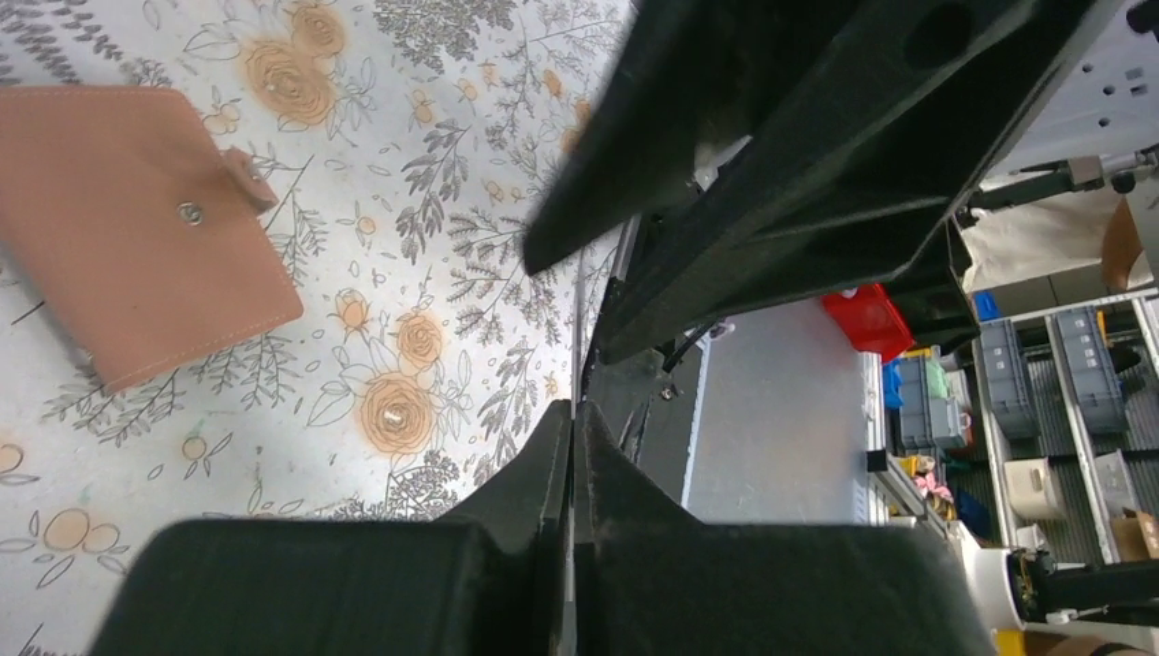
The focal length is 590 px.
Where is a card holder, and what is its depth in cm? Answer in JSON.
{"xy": [138, 233], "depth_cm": 21.1}
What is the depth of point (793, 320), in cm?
70.2
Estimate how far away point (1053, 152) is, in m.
0.361
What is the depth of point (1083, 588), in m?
0.838
